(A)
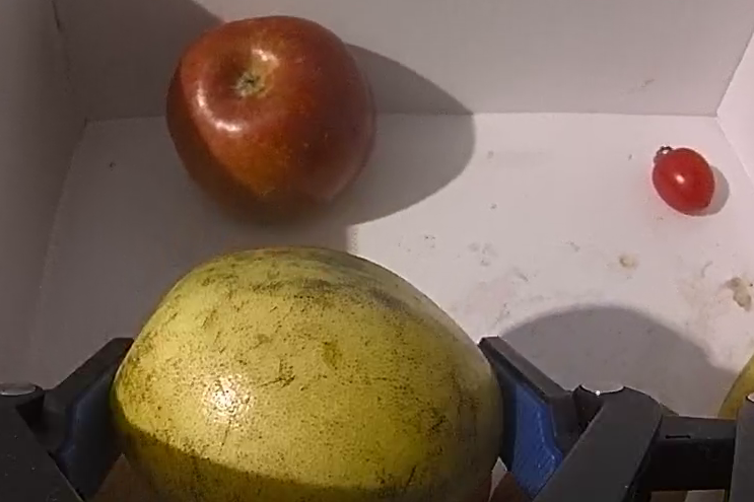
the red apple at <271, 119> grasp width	3 inches
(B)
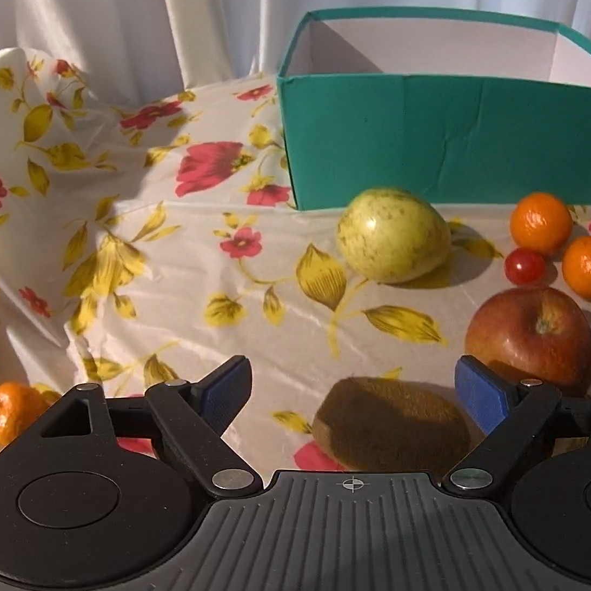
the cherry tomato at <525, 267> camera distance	9 inches
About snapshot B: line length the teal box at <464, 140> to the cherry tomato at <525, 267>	4 inches
